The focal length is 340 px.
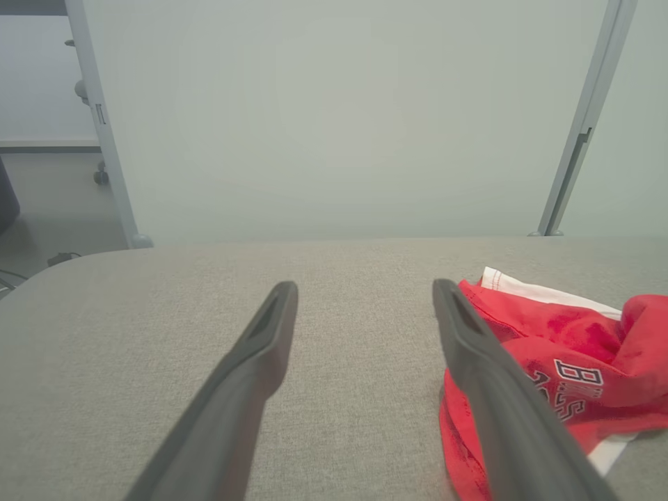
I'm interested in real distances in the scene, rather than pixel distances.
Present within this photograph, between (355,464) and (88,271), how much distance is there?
38.1cm

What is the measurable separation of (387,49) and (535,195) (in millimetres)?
492

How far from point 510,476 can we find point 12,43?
10.710 feet

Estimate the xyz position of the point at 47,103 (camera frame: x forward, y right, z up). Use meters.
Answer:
(2.414, -1.893, 0.975)

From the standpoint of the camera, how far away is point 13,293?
39.3 centimetres

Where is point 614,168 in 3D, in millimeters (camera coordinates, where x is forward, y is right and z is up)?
(785, 703, 208)

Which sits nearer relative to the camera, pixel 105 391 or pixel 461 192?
pixel 105 391

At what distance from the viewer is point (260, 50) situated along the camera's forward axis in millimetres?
639

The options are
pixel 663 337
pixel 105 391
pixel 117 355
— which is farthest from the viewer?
pixel 117 355

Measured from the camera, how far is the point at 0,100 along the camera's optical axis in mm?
2382

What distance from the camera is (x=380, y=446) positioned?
0.673 ft

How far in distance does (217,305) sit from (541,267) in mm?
375

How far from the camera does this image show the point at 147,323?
12.36 inches

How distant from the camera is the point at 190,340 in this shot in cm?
29.2

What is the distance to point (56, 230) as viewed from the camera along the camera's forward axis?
1.469 m

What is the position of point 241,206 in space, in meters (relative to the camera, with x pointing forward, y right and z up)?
(0.772, -0.200, 0.094)

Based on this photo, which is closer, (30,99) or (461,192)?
(461,192)

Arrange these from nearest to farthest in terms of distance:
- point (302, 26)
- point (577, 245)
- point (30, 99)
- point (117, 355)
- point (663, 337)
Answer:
1. point (663, 337)
2. point (117, 355)
3. point (577, 245)
4. point (302, 26)
5. point (30, 99)

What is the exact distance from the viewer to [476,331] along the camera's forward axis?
3.13 inches

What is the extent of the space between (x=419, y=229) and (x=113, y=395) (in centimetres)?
70.1

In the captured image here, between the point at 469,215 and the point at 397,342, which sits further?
the point at 469,215

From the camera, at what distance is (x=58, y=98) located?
240.8 cm

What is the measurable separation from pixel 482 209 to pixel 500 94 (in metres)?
0.257
